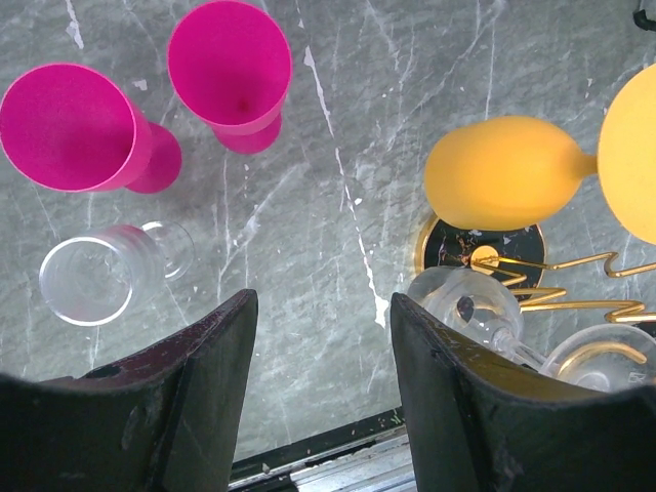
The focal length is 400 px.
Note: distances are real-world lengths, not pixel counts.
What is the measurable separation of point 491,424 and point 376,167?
1.351ft

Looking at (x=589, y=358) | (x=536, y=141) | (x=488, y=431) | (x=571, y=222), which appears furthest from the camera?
(x=571, y=222)

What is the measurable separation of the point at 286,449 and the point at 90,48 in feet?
1.606

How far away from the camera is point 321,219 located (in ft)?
1.484

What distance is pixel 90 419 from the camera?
4.9 centimetres

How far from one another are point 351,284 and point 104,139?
11.23 inches

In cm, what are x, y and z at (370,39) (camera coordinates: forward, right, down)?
(44.0, 4.8, -23.1)

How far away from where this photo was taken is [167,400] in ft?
0.238

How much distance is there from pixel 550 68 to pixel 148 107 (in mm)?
462

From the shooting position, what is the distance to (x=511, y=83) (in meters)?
0.468

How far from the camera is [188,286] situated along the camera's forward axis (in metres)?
0.440

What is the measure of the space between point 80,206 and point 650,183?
18.33 inches

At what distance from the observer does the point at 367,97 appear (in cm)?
44.6

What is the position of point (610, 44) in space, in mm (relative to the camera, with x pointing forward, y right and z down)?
(480, 343, -247)

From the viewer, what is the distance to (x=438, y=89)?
45.6 cm

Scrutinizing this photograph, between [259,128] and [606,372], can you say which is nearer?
[606,372]

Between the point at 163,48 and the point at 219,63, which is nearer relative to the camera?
the point at 219,63

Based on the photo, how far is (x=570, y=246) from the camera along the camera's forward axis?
1.635 feet

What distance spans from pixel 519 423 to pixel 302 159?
1.350ft

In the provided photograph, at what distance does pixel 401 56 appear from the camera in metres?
0.447

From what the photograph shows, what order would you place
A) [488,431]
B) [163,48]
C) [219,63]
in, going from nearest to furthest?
[488,431]
[219,63]
[163,48]

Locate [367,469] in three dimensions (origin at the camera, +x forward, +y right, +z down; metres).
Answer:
(0.490, 0.050, 0.272)

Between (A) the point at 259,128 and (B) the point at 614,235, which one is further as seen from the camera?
(B) the point at 614,235
